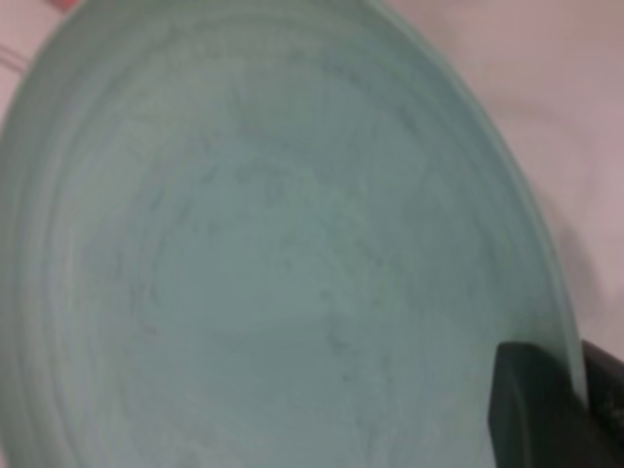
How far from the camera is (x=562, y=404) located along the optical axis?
0.327ft

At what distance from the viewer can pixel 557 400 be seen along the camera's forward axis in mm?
101

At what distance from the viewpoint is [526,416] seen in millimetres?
95

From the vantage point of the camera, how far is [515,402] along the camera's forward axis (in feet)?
0.33

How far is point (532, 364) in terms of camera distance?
11.2 cm

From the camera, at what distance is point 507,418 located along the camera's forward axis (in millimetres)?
102

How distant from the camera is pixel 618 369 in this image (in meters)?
0.11

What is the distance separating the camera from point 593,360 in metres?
0.12

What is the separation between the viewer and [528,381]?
0.346ft
